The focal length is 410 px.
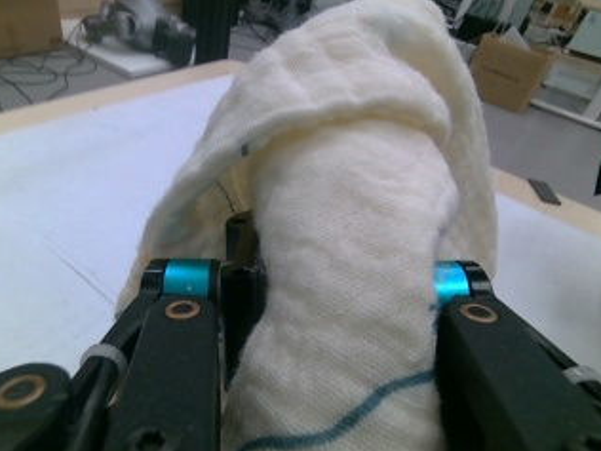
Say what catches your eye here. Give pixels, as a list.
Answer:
- cloth [356, 217]

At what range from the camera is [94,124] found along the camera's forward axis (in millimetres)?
353

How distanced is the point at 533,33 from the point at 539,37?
0.054m

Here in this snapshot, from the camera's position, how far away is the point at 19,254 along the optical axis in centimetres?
22.5

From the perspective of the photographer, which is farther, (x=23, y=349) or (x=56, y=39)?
(x=56, y=39)

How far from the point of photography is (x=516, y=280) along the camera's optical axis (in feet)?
1.019

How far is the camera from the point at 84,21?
2.207m

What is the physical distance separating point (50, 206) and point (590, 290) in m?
0.388

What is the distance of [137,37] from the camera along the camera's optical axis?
2.165 m

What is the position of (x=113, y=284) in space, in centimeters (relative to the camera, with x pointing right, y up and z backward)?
(-10.6, -3.3, -22.4)

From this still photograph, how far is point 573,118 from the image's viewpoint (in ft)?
9.865

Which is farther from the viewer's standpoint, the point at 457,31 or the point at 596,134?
the point at 457,31

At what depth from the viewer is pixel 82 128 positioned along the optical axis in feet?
1.132

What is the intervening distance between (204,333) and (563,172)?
8.601ft

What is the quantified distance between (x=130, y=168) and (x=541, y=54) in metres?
2.985

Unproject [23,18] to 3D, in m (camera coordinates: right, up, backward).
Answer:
(-1.357, 1.019, -1.903)

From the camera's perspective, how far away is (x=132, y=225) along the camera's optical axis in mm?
264
